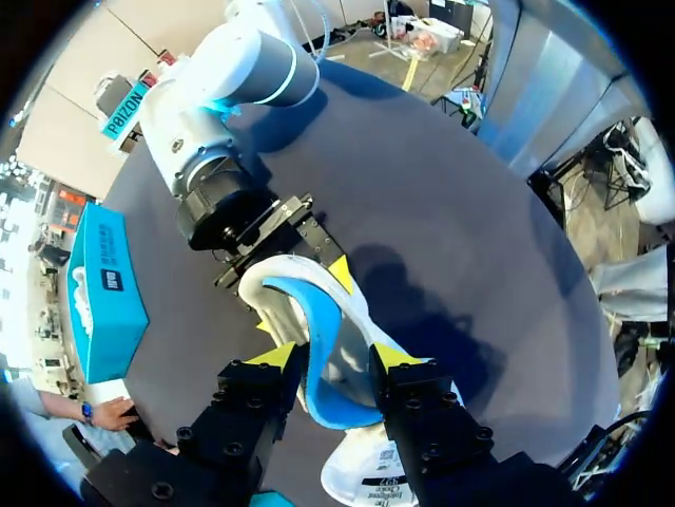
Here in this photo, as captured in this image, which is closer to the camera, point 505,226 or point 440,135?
point 505,226

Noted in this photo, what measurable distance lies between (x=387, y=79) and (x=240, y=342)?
5.757ft

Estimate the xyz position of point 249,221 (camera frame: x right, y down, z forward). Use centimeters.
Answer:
(-7.8, -3.4, 18.9)

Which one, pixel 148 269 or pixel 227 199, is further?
pixel 148 269

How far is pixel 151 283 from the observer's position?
335mm

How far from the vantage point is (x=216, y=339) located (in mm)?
282

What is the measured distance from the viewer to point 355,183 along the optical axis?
27.4 cm

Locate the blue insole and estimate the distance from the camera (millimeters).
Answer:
[316, 349], 110 millimeters

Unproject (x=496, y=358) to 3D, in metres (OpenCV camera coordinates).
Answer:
(0.198, 0.123, 0.202)

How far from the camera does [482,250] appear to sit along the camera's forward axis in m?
0.227

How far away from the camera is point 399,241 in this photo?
25.1 cm

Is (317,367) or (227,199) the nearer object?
(317,367)

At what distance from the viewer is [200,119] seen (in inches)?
6.81

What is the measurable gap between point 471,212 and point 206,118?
33.1 cm

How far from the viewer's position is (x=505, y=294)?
21.3 centimetres

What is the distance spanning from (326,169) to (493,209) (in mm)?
230

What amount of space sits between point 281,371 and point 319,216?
8.56 inches

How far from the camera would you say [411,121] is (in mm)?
272
